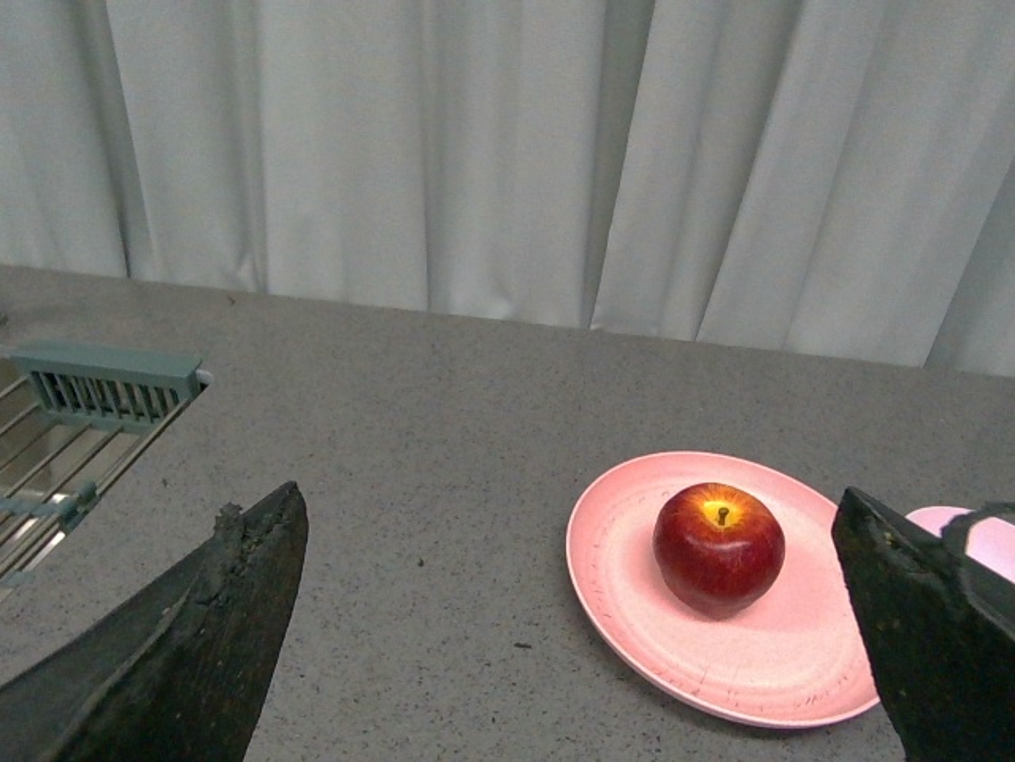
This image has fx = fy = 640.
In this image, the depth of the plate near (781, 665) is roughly 15.5 inches.
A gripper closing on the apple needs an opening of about 3.1 inches.
